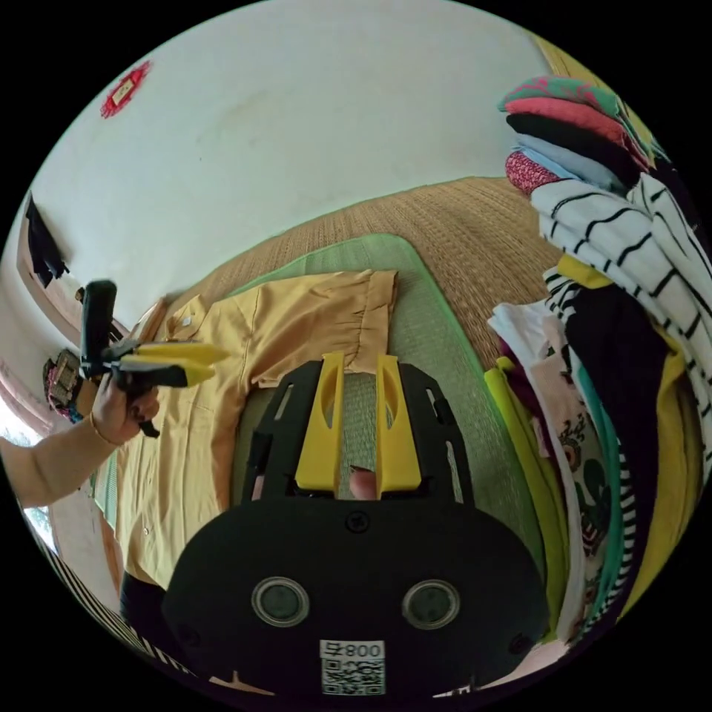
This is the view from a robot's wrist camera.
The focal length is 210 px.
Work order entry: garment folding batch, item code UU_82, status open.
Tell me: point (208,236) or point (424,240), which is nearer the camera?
point (424,240)
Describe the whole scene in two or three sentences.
A fisheye view shows a mustard-yellow garment laid out on a green mat, with a tan woven mat underneath and a pale wall behind. Stacks of folded and draped clothes in many colours and patterns are on the right. A black gripper with yellow jaws fills the foreground, and a hand on the left holds a similar one.
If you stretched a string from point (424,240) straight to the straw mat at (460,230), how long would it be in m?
0.093 m
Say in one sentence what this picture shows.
A garment is spread out on a mat beside piles of clothes, with a hand-held gripper in front and another gripper held in a hand on the left.
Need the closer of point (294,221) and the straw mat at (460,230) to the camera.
the straw mat at (460,230)
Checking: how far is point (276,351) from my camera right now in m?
0.318 m
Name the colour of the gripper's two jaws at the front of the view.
Yellow
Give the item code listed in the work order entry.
UU_82
